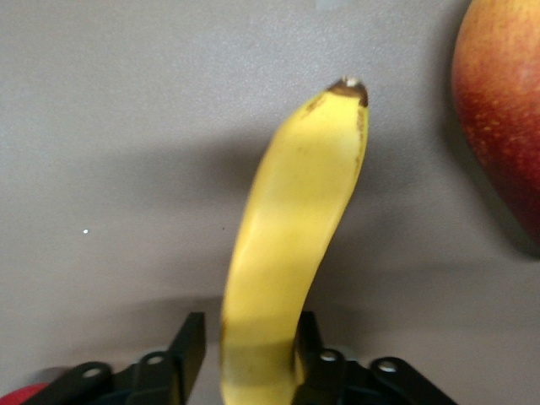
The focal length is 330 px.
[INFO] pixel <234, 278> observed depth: 12.7cm.
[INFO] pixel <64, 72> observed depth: 14.0cm.
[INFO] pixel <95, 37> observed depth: 13.6cm.
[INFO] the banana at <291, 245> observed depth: 12.3cm.
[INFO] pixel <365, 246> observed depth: 15.5cm.
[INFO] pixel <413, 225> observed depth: 15.1cm.
